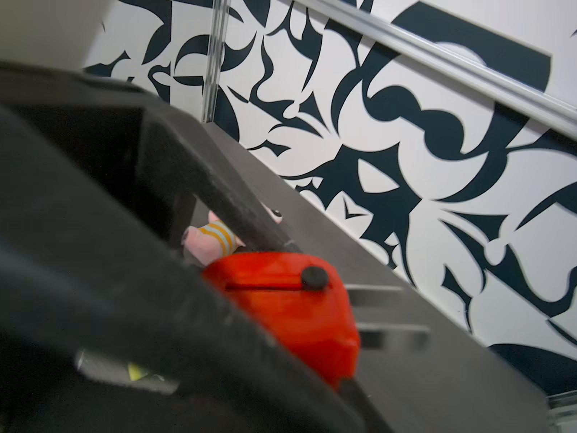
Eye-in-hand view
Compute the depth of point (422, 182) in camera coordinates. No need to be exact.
56 centimetres.
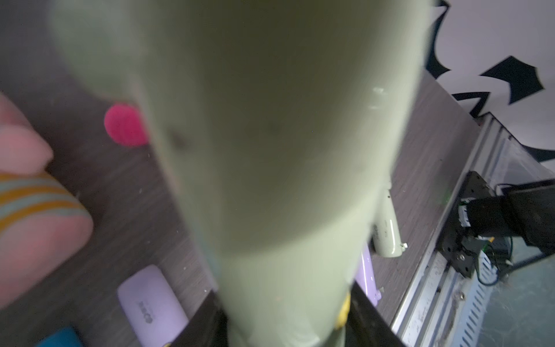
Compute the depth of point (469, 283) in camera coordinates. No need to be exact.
32 centimetres.
